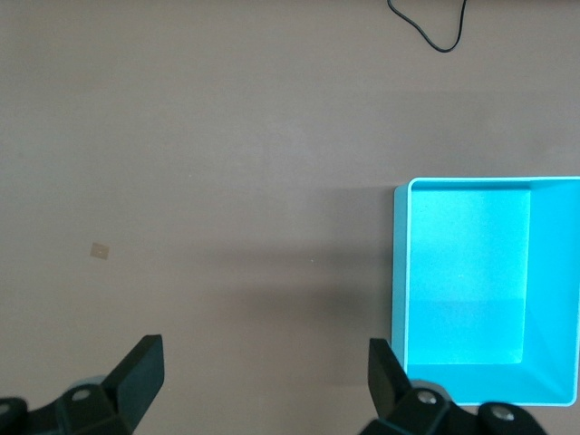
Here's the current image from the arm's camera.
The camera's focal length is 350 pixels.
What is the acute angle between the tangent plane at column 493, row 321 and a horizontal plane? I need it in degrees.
1°.
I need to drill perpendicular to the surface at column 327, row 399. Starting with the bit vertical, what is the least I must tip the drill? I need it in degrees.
0°.
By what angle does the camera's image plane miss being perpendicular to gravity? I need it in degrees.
4°.
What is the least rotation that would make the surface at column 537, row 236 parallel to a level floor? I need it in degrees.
88°.
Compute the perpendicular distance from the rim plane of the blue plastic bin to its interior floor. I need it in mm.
94 millimetres.
